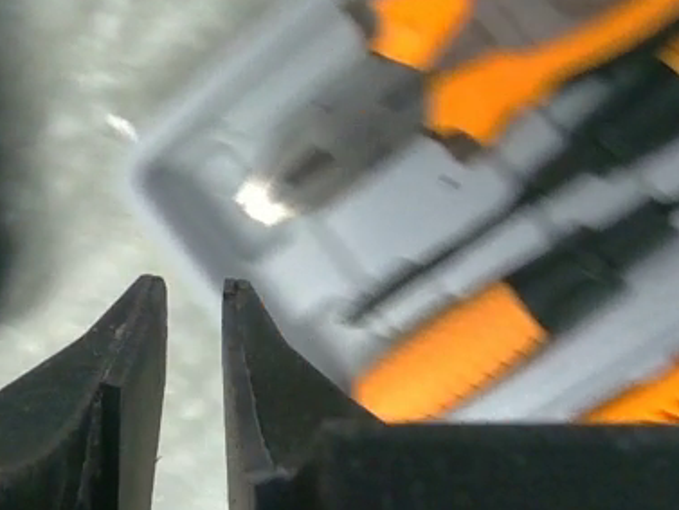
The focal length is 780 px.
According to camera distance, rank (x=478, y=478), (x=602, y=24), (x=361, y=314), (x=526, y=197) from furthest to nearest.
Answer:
1. (x=361, y=314)
2. (x=526, y=197)
3. (x=602, y=24)
4. (x=478, y=478)

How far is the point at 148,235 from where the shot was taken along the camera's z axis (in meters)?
0.245

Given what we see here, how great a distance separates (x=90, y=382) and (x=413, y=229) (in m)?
0.157

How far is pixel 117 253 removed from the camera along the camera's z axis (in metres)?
0.248

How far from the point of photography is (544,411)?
0.757ft

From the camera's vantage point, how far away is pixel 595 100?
21.2 centimetres

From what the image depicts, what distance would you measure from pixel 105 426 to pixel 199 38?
0.174m

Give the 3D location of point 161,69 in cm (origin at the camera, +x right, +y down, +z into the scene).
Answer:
(-5.5, -5.7, 23.3)

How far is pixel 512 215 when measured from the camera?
22.7 centimetres

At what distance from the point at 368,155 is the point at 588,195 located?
2.37 inches

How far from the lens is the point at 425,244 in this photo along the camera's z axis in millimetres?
237

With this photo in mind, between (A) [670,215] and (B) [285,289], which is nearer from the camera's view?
(A) [670,215]

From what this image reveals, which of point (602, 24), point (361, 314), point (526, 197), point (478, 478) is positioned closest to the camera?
point (478, 478)

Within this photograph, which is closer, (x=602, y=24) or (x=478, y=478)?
(x=478, y=478)

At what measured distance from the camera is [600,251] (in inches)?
8.69

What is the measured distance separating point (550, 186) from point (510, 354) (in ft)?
0.153

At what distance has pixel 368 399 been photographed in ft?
0.767

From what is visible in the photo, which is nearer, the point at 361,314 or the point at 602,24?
the point at 602,24

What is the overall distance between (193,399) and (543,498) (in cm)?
23.4

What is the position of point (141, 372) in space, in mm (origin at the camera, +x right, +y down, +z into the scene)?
(-27, 16, 105)

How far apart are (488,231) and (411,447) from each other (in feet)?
0.660

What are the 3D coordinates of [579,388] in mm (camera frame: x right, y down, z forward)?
(64, 36, 227)

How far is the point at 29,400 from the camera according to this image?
82mm
